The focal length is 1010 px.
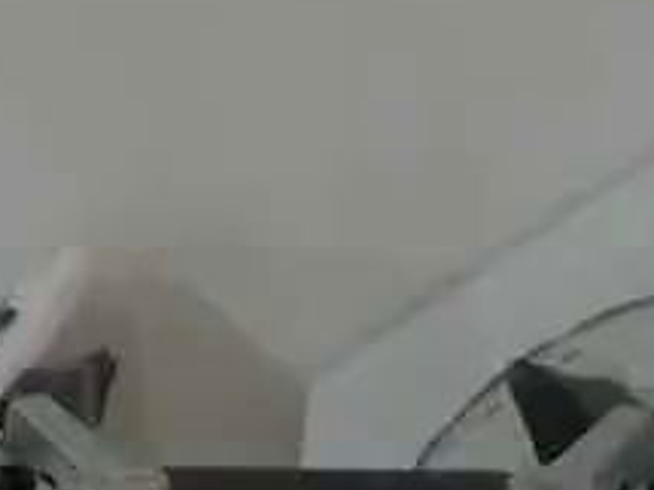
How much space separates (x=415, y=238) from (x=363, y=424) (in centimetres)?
14.4

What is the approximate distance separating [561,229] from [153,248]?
1.016 ft

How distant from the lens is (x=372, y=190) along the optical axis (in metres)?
0.761

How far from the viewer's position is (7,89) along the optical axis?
73.1cm

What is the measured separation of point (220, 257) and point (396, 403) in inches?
7.01

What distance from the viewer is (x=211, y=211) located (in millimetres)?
773

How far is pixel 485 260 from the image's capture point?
2.569 ft

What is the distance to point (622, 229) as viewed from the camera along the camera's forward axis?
0.693 meters

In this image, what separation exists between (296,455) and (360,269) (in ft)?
0.593

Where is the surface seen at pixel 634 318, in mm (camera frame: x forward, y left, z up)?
(614, -180, -41)

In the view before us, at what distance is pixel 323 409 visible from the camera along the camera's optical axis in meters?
0.789

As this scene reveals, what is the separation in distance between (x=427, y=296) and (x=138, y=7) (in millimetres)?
314

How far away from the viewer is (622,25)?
69.4 centimetres

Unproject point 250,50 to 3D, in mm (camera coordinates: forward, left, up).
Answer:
(712, 55, 141)

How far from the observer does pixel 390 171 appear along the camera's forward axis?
0.752 meters

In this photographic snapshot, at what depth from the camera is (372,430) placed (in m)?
0.723

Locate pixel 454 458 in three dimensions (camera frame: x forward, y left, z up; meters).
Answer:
(0.623, -0.075, -0.125)
